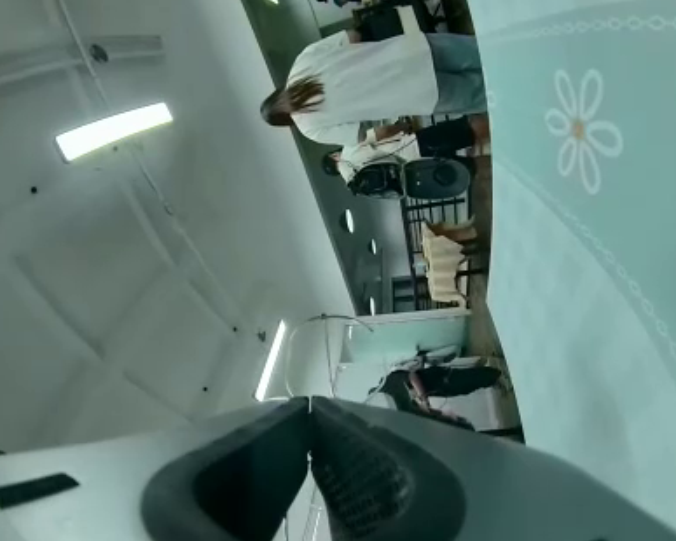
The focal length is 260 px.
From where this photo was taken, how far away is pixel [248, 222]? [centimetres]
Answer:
385.3
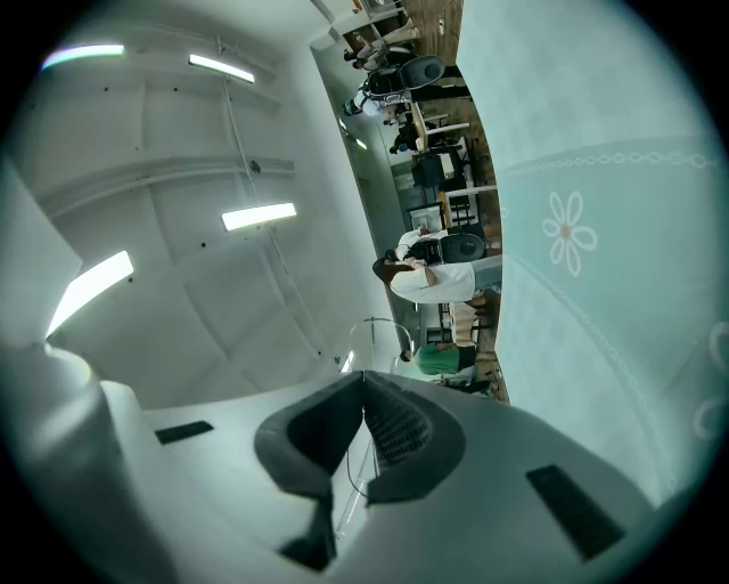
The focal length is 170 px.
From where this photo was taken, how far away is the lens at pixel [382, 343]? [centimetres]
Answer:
453.7
